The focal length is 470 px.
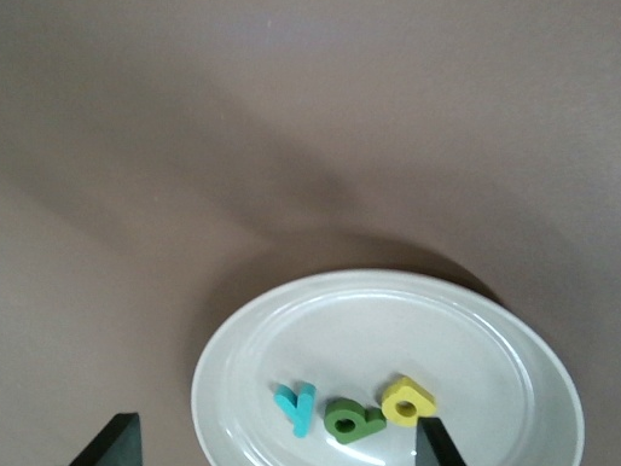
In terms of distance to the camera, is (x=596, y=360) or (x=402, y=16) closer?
(x=402, y=16)

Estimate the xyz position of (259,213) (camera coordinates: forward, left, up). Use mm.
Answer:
(226, 25, 9)

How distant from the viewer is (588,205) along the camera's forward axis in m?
0.199

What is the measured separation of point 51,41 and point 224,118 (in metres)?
0.084

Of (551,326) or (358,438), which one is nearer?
(551,326)

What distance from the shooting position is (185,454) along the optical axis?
305mm

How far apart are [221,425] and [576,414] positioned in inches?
7.32

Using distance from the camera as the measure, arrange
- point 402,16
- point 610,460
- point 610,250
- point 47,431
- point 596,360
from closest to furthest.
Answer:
1. point 402,16
2. point 610,250
3. point 596,360
4. point 610,460
5. point 47,431

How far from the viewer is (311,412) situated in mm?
258

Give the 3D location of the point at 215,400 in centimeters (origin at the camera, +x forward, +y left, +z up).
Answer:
(25.8, 5.3, -9.4)

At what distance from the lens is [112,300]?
0.864 ft

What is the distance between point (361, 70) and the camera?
0.194 meters

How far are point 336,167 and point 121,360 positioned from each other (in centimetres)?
18.0

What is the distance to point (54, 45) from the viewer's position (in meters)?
0.211

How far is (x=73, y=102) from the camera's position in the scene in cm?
22.0

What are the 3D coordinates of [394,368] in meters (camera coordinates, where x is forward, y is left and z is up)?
(0.241, -0.044, -0.071)

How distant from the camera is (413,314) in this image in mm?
223

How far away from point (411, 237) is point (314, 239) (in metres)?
0.046

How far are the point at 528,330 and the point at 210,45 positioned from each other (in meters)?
0.181

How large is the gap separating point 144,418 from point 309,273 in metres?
0.160

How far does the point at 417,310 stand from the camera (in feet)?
0.725

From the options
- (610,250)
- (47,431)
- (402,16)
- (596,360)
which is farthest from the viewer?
(47,431)

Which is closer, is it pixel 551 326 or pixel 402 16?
pixel 402 16
